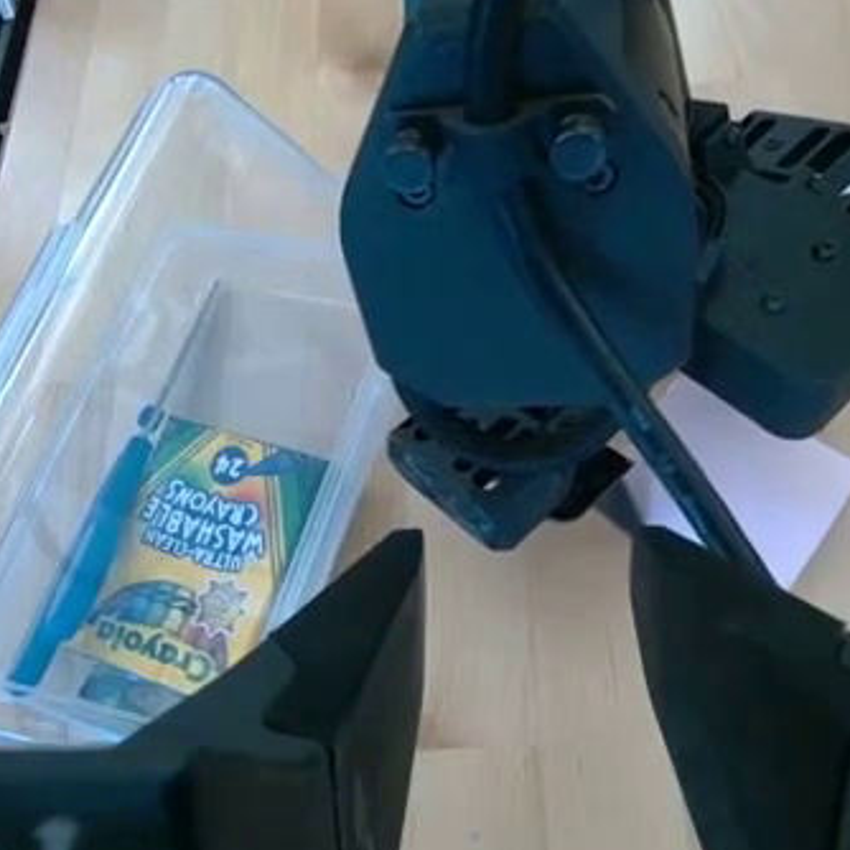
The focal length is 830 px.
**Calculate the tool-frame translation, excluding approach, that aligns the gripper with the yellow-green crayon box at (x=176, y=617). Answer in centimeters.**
It's 11.5 centimeters left and 11.7 centimeters down.

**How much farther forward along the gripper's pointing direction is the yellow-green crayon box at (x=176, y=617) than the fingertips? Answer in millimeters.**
167 millimeters in the pointing direction.

